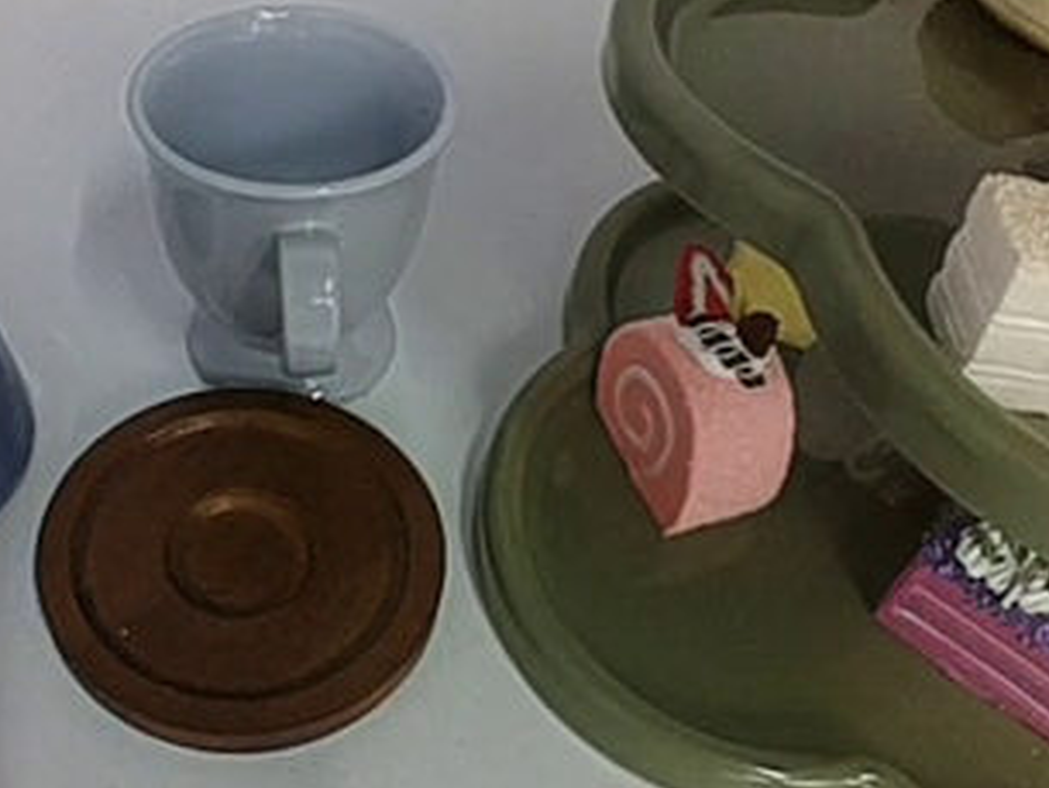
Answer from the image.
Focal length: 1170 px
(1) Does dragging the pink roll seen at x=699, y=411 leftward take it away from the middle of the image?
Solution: no
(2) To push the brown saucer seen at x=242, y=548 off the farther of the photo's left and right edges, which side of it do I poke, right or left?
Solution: left
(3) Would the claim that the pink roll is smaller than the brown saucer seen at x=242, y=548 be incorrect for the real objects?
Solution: no
